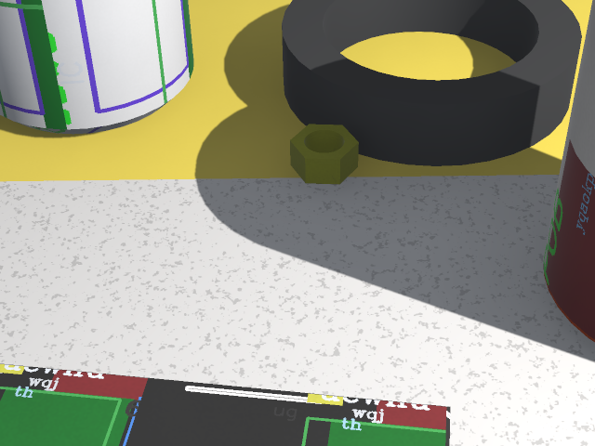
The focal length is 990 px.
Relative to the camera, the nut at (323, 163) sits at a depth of 31.2 centimeters.
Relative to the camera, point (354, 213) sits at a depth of 30.6 centimeters.
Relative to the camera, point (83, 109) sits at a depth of 32.9 centimeters.
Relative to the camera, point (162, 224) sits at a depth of 30.3 centimeters.
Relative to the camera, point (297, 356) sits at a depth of 26.0 centimeters.
